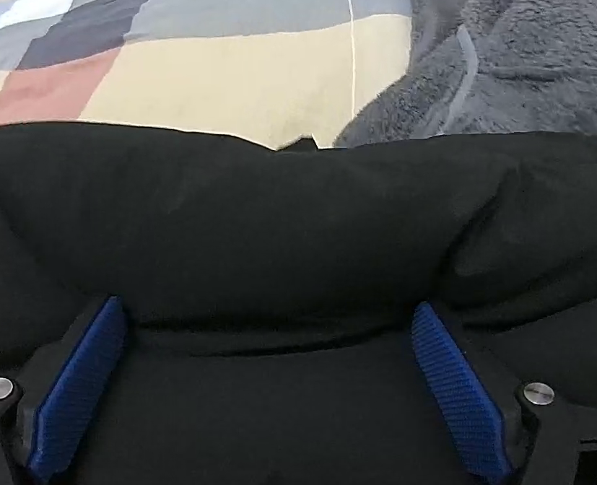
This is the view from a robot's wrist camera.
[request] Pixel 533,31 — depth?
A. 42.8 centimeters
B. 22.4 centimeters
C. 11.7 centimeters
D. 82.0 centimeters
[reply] B.
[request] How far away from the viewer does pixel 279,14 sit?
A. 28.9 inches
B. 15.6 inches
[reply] B.
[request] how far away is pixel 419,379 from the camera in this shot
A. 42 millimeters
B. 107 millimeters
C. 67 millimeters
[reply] B.
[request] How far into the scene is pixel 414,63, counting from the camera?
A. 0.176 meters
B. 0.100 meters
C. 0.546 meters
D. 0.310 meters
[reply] D.
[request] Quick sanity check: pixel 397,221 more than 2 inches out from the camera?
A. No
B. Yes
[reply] B.
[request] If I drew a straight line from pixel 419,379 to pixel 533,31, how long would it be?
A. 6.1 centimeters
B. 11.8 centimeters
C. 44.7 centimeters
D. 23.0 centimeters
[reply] D.
